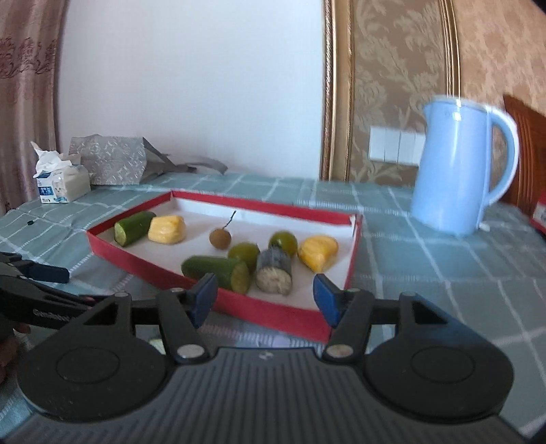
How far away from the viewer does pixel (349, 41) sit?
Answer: 0.525 m
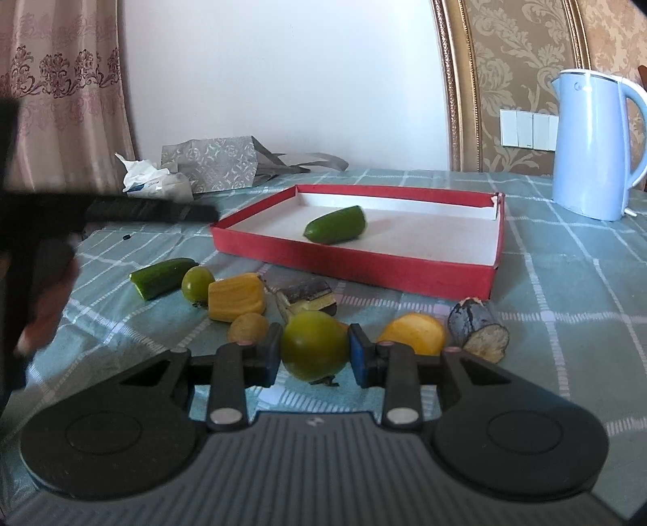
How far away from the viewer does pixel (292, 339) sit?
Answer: 0.123 m
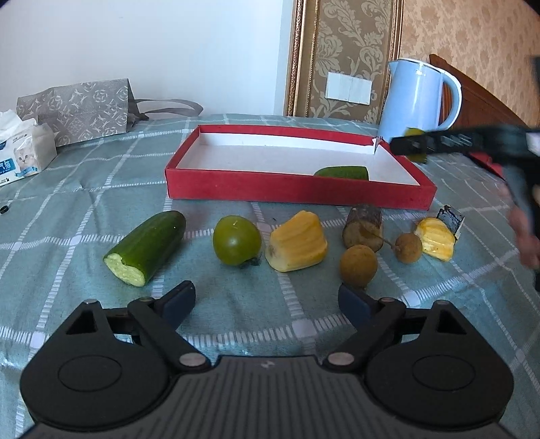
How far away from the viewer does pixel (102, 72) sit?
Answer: 0.549 m
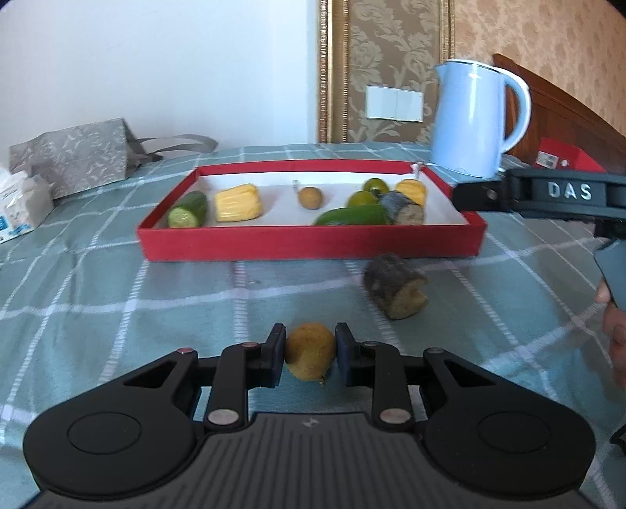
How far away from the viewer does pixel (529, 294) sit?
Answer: 0.203 m
